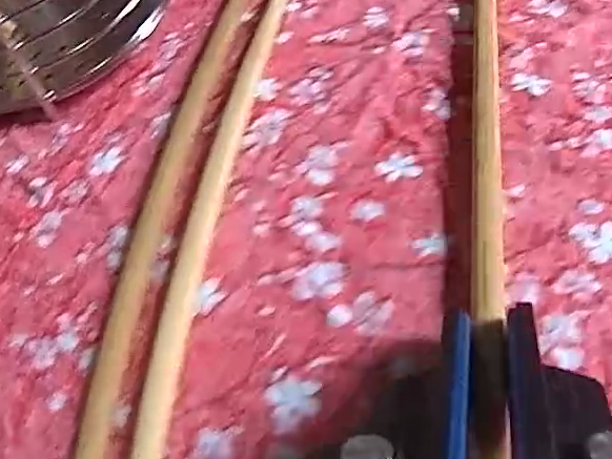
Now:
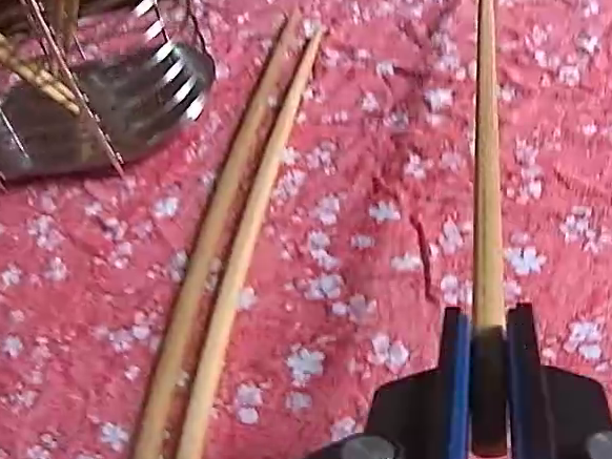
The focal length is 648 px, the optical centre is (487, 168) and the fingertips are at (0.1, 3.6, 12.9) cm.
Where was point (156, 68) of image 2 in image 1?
out of view
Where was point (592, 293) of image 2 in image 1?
out of view
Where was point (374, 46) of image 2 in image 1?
out of view
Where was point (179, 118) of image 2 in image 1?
[126, 40]
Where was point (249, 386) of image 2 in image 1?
[212, 430]
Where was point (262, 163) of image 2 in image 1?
[230, 99]
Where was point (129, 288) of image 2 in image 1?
[56, 276]
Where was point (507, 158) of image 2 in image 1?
[560, 96]
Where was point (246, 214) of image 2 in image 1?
[208, 170]
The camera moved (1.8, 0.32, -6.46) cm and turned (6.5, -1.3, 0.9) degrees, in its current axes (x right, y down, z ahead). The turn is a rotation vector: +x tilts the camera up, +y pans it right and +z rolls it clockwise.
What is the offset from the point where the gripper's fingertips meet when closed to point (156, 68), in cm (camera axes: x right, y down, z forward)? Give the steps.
Same point in image 1: out of view, so can't triangulate
Depth by eye ≈ 28.3 cm
Right of the camera ≈ -16.1 cm
Down from the camera ≈ -4.9 cm
From the fingertips = (right, down, depth) - fingertips = (-16.1, -4.9, 28.3) - (0.1, 3.6, 12.9) = (-16.2, -8.5, 15.4) cm
Between the fingers? no
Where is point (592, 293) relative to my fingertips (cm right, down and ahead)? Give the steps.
Same point in image 1: out of view, so can't triangulate
Depth by eye ≈ 19.7 cm
Right of the camera = (x - centre x) · depth / focal length = (592 - 487) · 19.7 / 648 = 3.2 cm
Down from the camera = (y - centre y) · depth / focal length = (293 - 168) · 19.7 / 648 = 3.8 cm
From the fingertips = (right, down, depth) - fingertips = (3.2, 3.8, 19.7) - (0.1, 3.6, 12.9) = (3.1, 0.2, 6.8) cm
Between the fingers? no
